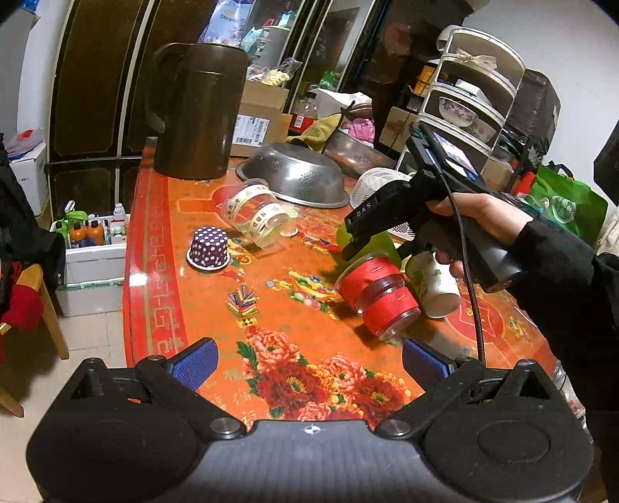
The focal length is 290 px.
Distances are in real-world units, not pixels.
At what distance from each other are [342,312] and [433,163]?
183 mm

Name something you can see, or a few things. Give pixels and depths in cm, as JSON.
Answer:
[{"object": "dark jug", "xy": [199, 108], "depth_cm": 40.3}, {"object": "white floral cup", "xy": [433, 286], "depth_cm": 33.1}, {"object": "red floral table", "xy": [271, 310], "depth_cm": 28.2}]

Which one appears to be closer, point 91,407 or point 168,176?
point 91,407

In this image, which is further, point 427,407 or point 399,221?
point 399,221

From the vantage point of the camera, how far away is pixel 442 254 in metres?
0.281

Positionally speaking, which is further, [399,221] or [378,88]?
[378,88]

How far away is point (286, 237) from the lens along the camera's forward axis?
40.1 cm

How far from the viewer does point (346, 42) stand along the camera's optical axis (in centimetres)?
96.0

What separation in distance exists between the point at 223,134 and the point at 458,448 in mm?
542

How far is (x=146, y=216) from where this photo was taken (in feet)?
1.101

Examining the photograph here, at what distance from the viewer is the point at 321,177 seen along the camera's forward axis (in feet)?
1.751

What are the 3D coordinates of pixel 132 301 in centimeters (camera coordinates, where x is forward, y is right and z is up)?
(22.7, -16.2, -2.5)

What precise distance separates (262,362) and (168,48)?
476mm

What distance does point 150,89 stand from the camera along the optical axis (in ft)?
1.116

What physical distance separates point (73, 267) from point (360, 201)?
3.142 feet

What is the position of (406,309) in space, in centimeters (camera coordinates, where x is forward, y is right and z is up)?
(25.7, 8.9, -3.3)

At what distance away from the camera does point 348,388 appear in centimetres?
23.4

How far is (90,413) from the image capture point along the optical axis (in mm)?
50
